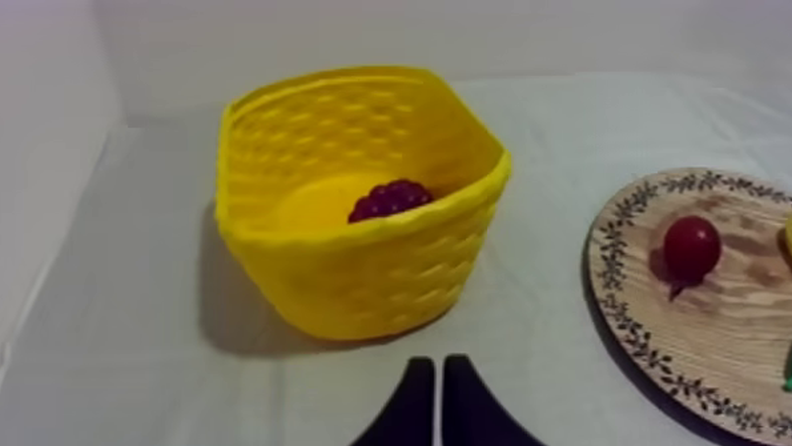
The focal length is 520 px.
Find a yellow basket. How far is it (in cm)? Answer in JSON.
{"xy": [340, 131], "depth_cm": 47.7}
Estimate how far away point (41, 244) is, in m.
0.433
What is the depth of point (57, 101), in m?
0.470
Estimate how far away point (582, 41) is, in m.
0.662
